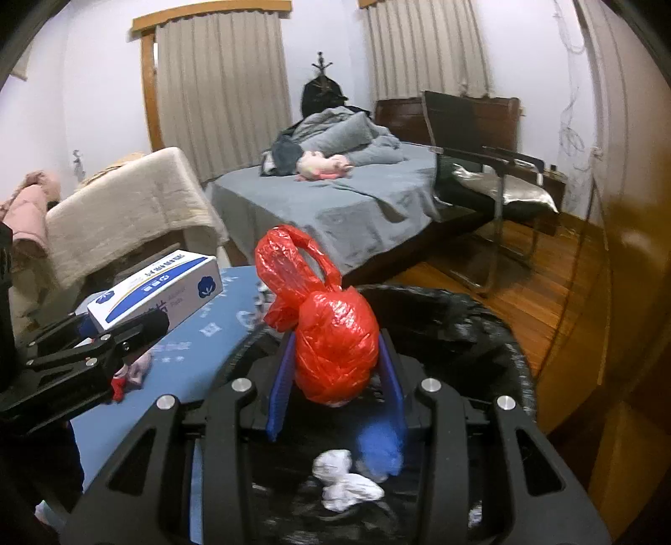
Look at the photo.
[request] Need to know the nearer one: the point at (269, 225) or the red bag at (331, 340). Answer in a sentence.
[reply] The nearer one is the red bag at (331, 340).
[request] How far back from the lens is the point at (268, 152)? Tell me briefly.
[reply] Looks like 1.650 m.
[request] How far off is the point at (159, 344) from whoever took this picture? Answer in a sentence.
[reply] I'd estimate 0.321 m.
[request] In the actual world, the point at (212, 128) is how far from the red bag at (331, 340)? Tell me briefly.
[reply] ~2.821 m
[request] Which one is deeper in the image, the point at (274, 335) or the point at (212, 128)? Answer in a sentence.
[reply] My answer is the point at (212, 128).
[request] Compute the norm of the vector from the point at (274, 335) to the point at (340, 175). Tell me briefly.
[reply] Best guess: 1.048 m.
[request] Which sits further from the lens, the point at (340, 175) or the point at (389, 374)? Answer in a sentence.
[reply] The more distant is the point at (340, 175).
